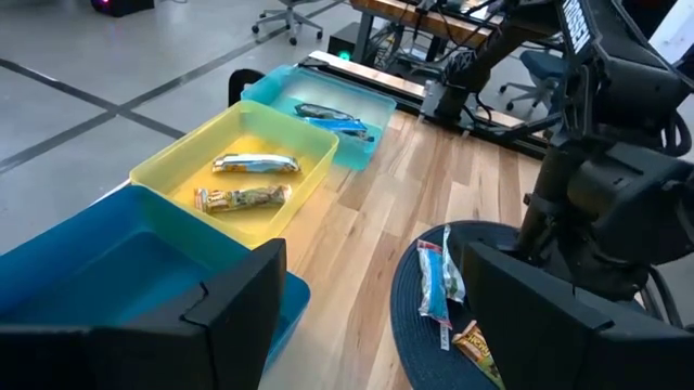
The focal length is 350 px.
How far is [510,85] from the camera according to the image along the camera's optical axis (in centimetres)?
316.1

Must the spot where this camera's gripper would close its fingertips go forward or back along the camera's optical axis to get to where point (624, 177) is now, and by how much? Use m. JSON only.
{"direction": "forward", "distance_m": 0.140}

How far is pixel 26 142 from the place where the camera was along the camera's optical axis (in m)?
1.70

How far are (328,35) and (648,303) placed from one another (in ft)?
11.66

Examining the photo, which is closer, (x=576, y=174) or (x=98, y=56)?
(x=576, y=174)

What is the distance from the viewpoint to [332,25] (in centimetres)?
373.5

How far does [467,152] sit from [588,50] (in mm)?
434

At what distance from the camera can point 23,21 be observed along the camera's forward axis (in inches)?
100.18

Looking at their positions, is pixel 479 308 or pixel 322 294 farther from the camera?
pixel 322 294

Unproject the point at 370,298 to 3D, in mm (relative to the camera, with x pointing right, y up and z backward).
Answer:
(26, -125, -436)

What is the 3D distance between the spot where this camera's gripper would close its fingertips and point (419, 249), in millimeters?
403

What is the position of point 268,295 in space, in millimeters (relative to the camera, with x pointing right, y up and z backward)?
(-20, -24, -87)

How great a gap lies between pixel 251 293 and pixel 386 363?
349 millimetres

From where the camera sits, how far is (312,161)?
61.1 centimetres

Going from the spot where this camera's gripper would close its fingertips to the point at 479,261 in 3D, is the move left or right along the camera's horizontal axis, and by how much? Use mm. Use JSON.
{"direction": "right", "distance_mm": 25}

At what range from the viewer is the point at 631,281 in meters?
0.28

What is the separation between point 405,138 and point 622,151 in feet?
1.61

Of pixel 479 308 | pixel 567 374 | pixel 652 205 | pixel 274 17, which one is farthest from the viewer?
pixel 274 17

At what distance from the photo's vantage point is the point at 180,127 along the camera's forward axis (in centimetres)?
203.1

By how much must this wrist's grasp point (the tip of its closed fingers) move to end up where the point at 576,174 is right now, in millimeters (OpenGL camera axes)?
(178, 38, -180)

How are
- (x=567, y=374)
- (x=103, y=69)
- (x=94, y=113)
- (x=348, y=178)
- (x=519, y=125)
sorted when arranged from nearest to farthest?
1. (x=567, y=374)
2. (x=348, y=178)
3. (x=519, y=125)
4. (x=94, y=113)
5. (x=103, y=69)

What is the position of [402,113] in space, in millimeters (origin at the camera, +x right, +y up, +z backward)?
(125, 198, -820)

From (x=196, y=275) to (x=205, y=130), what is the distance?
0.733 ft

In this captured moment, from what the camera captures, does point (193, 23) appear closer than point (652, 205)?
No

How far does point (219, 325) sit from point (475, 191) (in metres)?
0.64

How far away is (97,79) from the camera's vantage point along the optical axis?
221.4 cm

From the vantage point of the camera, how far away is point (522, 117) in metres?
2.90
